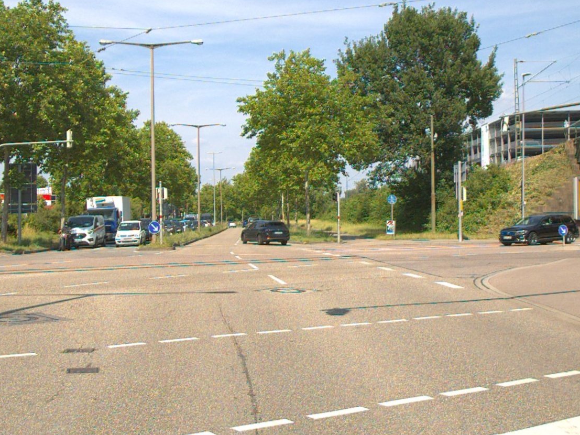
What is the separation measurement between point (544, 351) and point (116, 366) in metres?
4.64

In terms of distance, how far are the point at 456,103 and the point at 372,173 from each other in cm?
829

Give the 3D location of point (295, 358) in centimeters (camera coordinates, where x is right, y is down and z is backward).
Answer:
(5, 141, -886)

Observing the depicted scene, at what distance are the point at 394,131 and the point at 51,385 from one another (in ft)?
190

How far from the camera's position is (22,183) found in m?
47.8

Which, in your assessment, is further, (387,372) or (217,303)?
(217,303)

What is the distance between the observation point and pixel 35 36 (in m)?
46.5

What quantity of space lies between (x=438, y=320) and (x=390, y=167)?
54.5m

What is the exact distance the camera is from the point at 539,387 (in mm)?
7530

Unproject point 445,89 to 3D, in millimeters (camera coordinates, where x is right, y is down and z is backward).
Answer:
(11943, -9383, -65352)

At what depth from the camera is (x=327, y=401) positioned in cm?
688

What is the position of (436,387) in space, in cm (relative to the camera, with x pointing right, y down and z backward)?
(130, 144, -757)

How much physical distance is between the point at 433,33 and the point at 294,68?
11.6 meters

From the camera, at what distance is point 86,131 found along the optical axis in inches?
1942

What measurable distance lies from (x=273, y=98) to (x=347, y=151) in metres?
6.47

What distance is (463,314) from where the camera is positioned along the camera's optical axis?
12.8 metres

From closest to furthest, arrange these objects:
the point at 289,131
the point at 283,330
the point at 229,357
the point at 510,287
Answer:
the point at 229,357
the point at 283,330
the point at 510,287
the point at 289,131

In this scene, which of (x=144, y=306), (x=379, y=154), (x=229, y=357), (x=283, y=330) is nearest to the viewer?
(x=229, y=357)

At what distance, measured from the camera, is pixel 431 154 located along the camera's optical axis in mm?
68184

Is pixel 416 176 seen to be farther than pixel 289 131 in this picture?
Yes

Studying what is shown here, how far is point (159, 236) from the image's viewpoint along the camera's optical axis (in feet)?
165

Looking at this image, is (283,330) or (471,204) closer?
(283,330)

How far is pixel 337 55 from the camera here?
70655 millimetres
